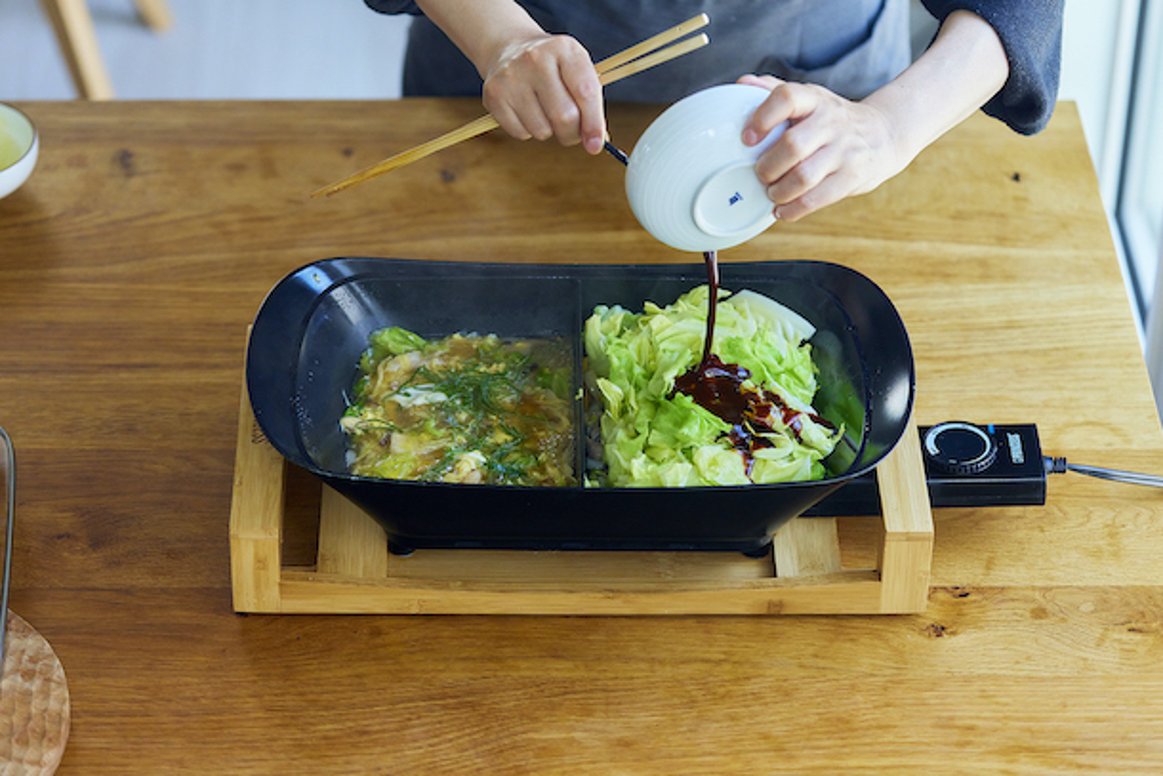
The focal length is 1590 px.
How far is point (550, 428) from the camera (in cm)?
95.3
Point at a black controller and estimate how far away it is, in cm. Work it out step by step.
Position in the image: (959, 471)
Opposite edges: (805, 513), (1041, 456)
Size in pixels = √((1041 - 805)² + (513 - 456)²) = 243 px
Physical size ≈ 14.6 cm
Depth = focal length · physical size / size in pixels = 1590 · 14.6 / 243 = 95.5 cm
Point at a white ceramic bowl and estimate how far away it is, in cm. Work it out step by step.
Position in the image: (702, 172)
Opposite edges: (679, 248), (727, 84)
Size in pixels = √((727 - 679)² + (248 - 84)²) = 171 px
Physical size ≈ 8.9 cm
Depth = focal length · physical size / size in pixels = 1590 · 8.9 / 171 = 82.8 cm
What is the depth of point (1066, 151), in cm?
119.7
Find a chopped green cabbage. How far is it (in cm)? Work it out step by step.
Position in the image: (675, 418)
Opposite edges: (588, 382), (839, 429)
Size in pixels = √((839 - 588)² + (429 - 382)²) = 255 px
Physical size ≈ 15.2 cm
Depth = focal length · physical size / size in pixels = 1590 · 15.2 / 255 = 94.8 cm
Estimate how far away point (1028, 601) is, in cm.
95.1
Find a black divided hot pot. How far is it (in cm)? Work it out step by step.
Position in the image: (561, 304)
Opposite edges: (246, 378), (910, 407)
Size in pixels = √((910 - 246)² + (407 - 378)²) = 665 px
Physical size ≈ 39.3 cm
Depth = focal length · physical size / size in pixels = 1590 · 39.3 / 665 = 94.0 cm
